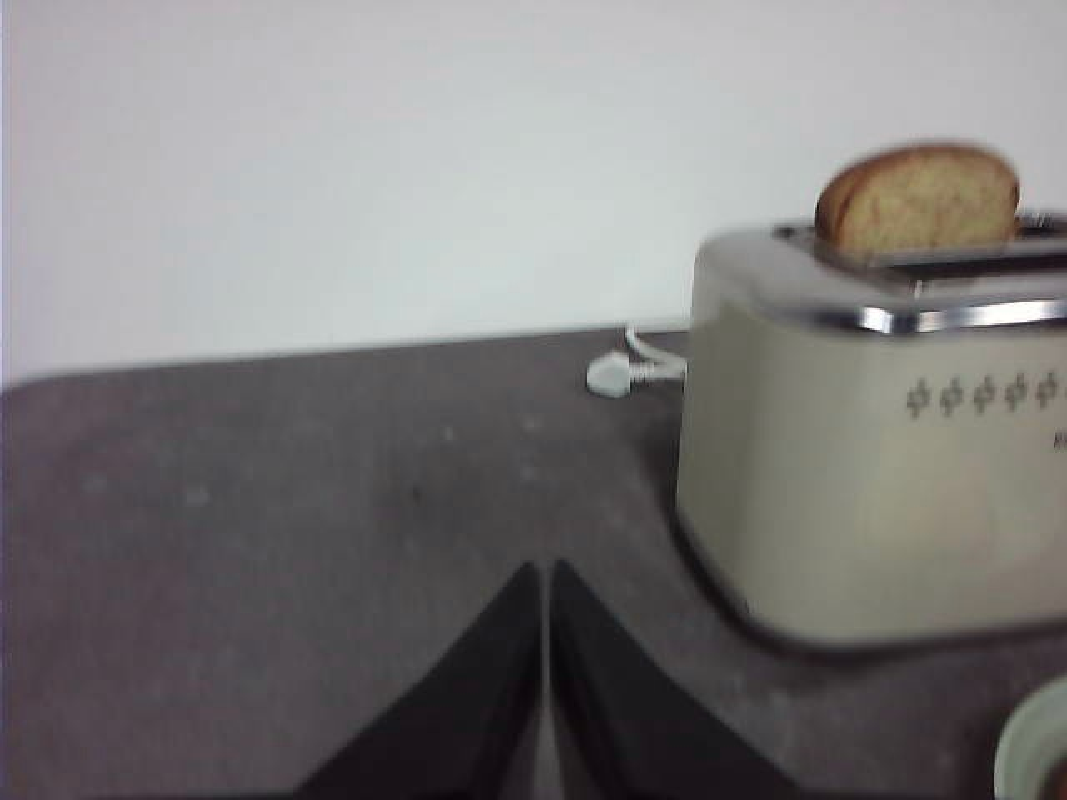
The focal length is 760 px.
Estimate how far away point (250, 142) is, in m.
0.659
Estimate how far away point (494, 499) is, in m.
0.503
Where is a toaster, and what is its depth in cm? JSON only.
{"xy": [867, 502], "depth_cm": 31.3}
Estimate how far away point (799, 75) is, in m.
0.735
